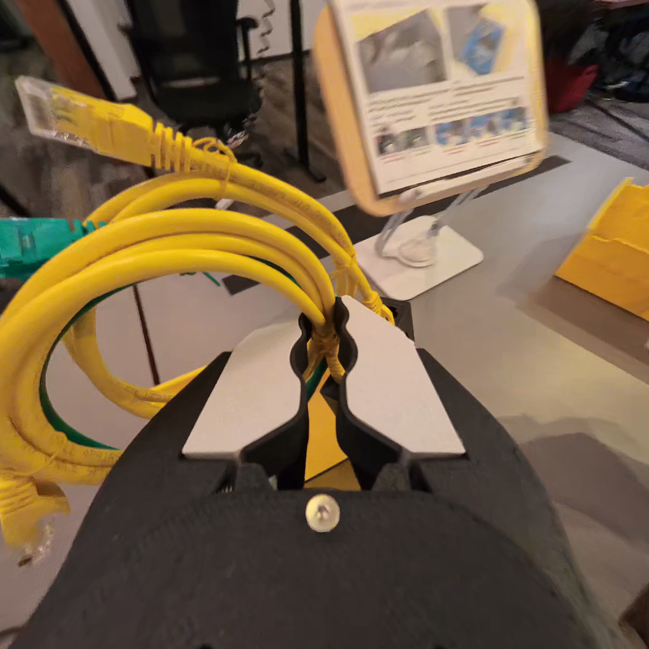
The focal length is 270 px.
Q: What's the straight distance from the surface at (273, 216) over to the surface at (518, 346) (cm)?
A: around 53.8 centimetres
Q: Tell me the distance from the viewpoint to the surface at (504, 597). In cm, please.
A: around 4.0 centimetres
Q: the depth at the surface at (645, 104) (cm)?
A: around 272.0 centimetres
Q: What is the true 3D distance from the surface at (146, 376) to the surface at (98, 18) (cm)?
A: around 397.4 centimetres
